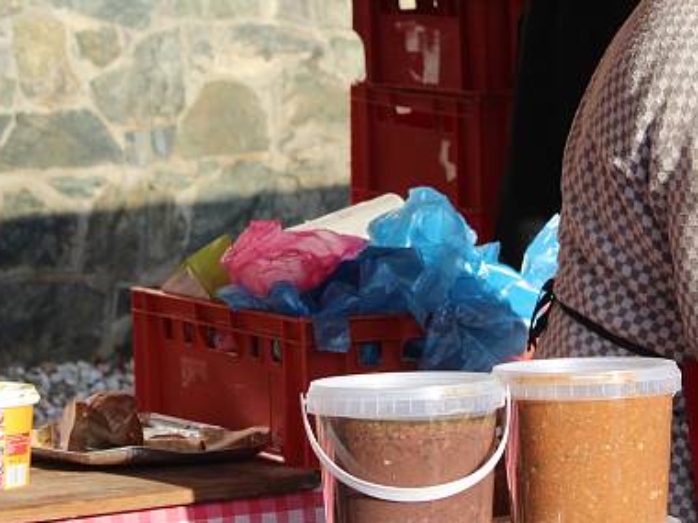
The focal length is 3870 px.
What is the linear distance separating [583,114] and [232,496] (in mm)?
1338

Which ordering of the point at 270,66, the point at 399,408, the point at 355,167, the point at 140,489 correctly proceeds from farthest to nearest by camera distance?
the point at 270,66 → the point at 355,167 → the point at 140,489 → the point at 399,408

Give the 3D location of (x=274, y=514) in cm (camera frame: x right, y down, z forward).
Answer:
(-13, 43, 652)

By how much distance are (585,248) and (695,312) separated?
16.4 inches

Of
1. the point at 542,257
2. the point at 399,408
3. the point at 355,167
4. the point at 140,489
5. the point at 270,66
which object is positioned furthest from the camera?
the point at 270,66

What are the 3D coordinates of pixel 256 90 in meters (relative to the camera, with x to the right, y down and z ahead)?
(-0.37, -0.68, 15.44)

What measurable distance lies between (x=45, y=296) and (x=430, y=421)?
1098 cm

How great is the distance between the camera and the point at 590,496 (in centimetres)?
418

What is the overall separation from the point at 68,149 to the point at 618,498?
35.2 ft

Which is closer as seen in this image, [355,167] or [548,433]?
[548,433]

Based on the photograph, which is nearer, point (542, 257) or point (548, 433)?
point (548, 433)

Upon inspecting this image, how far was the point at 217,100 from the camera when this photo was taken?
1529cm

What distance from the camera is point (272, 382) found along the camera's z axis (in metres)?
7.21

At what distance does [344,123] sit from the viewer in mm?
15749

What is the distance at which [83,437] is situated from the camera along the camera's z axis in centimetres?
697

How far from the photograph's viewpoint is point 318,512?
6.62 meters

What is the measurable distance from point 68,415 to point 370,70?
3.40 meters

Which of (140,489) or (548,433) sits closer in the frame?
(548,433)

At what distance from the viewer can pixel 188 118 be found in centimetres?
1521

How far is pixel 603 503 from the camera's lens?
13.7ft

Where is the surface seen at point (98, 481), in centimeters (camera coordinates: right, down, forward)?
(-43, 38, 659)

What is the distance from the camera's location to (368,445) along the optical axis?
3937 millimetres

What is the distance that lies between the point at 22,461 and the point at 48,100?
8.22 metres
